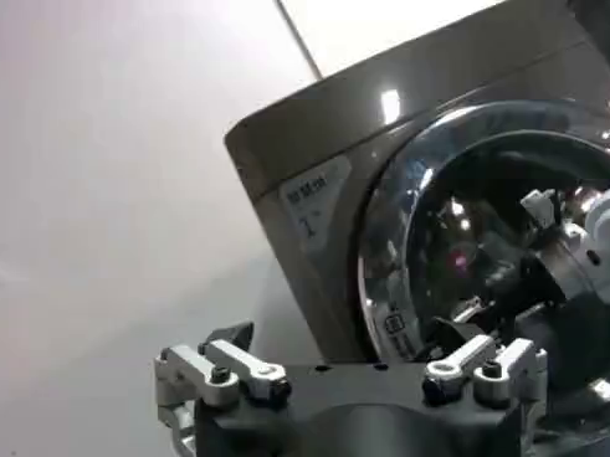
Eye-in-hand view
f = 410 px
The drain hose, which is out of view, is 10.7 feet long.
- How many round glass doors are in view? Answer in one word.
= One
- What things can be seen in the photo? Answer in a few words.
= A front-loading washing machine, a white wall, a robot gripper
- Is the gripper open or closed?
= The gripper is open.
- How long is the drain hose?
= The drain hose is 10.7 feet long.
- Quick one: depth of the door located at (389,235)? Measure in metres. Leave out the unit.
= 0.59
